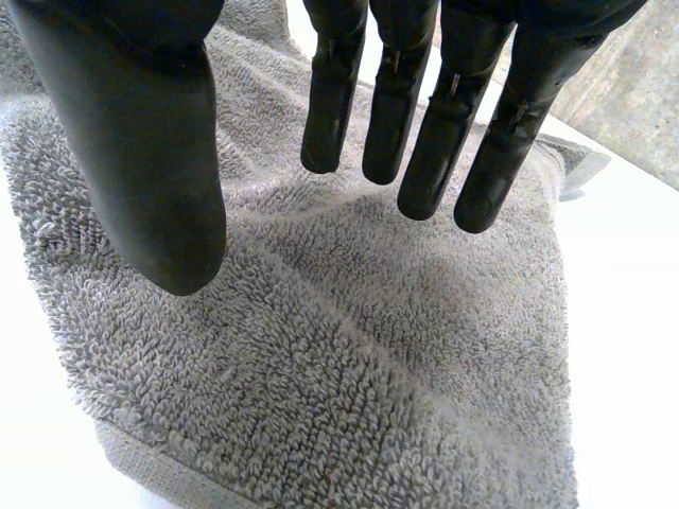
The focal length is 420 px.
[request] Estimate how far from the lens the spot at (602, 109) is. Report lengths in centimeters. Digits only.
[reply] 61.4
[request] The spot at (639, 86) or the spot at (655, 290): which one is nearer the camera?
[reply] spot at (655, 290)
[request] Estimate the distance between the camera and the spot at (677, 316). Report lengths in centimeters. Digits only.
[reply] 37.1
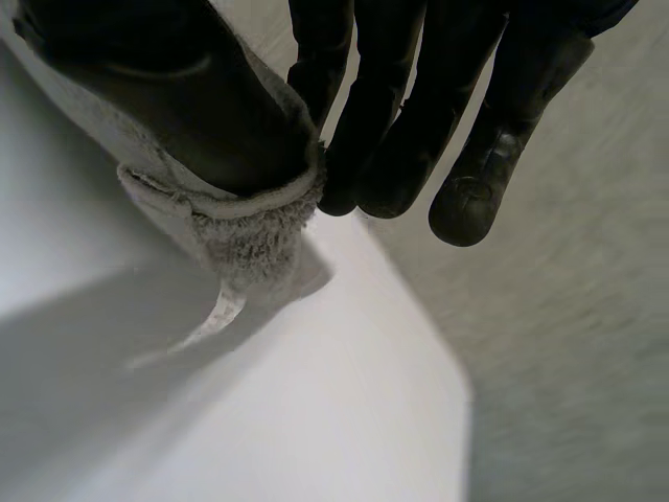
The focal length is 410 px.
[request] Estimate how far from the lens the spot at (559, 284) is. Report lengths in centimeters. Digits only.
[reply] 61.1
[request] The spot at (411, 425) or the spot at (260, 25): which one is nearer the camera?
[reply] spot at (411, 425)
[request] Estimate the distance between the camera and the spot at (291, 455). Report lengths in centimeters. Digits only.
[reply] 38.2
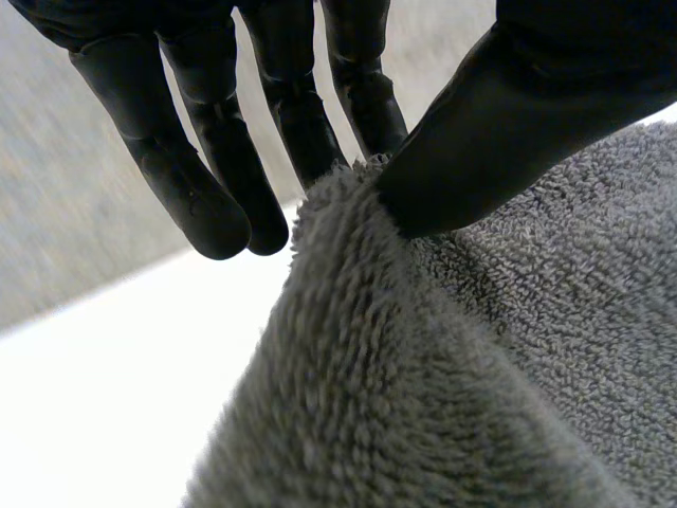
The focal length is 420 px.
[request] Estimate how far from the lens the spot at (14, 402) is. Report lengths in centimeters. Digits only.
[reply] 36.3
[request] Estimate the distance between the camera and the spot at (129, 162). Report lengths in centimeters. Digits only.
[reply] 55.0
